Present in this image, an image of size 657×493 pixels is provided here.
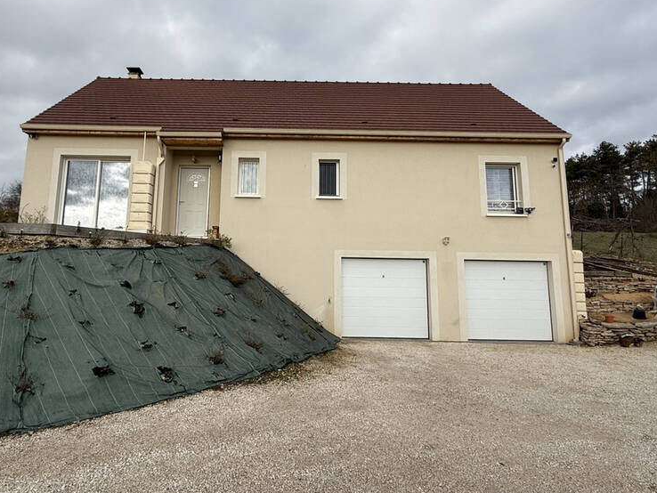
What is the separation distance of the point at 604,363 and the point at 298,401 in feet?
21.6

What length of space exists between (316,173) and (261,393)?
5.93 metres

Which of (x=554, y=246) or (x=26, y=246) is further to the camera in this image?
(x=554, y=246)

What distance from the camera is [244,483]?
10.2 ft

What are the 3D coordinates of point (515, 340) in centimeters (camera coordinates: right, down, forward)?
(443, 219, 991)

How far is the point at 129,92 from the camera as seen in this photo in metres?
10.6

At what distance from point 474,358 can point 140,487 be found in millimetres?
6802

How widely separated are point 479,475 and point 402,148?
7946 millimetres

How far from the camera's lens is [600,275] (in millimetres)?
12426

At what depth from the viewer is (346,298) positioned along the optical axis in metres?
9.47

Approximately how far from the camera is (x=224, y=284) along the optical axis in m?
7.49

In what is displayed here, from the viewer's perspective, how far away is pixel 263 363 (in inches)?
240

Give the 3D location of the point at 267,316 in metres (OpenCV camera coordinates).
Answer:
(-1.28, 1.35, 7.46)

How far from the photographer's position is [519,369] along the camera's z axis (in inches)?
291

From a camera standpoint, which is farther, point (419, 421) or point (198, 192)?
point (198, 192)

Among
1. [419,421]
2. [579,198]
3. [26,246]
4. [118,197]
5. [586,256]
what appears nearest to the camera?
[419,421]

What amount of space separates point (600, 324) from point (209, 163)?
35.3ft

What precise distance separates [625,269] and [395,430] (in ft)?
41.5

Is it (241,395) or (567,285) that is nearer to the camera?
(241,395)

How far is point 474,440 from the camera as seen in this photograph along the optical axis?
14.1 feet

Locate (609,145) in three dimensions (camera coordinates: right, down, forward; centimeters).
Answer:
(2144, -814, 3106)

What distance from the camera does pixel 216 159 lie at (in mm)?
9967

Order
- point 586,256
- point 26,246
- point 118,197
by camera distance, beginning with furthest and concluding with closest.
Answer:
point 586,256, point 118,197, point 26,246
